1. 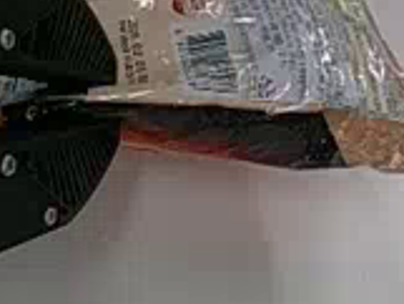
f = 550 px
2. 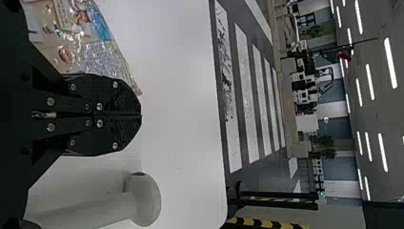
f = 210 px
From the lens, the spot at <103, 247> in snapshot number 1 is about two hundred twenty-nine millimetres away.
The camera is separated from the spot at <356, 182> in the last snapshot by twelve thousand one hundred sixty-seven millimetres.
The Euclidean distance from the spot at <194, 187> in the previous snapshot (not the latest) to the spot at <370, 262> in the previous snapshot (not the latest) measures ninety-eight millimetres.
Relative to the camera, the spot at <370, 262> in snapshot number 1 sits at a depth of two hundred seventy-four millimetres.
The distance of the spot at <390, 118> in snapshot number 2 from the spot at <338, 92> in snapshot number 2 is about eight thousand one hundred sixteen millimetres.
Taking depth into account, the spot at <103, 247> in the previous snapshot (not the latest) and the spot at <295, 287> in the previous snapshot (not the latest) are eighty-six millimetres apart.
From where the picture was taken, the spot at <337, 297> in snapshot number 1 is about two hundred fifty-four millimetres away.
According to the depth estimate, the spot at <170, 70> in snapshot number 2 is four hundred fifty-three millimetres from the camera.
